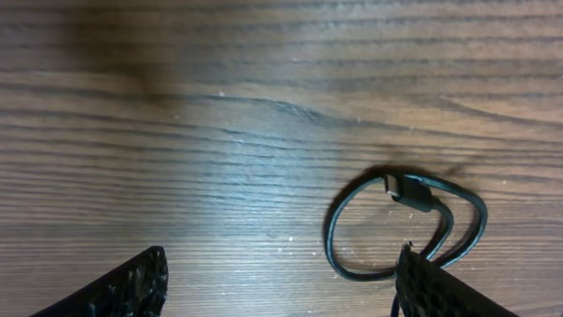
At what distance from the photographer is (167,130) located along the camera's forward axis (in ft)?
0.385

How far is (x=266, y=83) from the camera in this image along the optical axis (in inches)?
4.33

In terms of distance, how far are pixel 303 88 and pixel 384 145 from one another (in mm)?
46

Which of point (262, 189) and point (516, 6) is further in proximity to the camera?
point (262, 189)

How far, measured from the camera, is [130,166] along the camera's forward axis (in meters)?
0.126

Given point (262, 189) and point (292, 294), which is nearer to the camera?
point (262, 189)

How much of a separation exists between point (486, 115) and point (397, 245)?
86 millimetres

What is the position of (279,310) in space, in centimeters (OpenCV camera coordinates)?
(-0.2, 10.3, 20.3)

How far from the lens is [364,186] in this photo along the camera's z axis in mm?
142

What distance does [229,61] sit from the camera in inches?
4.10

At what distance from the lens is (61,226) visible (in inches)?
5.58

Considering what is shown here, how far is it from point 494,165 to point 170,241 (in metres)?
0.164

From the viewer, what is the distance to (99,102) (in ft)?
0.356

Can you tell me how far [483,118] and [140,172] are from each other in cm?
14.7

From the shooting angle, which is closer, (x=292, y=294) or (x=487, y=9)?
(x=487, y=9)

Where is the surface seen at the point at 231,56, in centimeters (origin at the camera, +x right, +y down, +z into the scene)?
(-1.7, -3.5, 10.3)

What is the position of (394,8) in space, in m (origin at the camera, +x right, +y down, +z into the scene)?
(0.037, -0.049, 0.099)

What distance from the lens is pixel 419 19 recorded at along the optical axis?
101 millimetres

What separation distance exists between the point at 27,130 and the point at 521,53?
18.7 centimetres

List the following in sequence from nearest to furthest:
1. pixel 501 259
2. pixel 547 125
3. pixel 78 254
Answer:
1. pixel 547 125
2. pixel 78 254
3. pixel 501 259

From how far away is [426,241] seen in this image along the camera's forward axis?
0.174 m

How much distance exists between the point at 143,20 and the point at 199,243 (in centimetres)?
10.8

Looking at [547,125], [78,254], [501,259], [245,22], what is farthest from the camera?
[501,259]
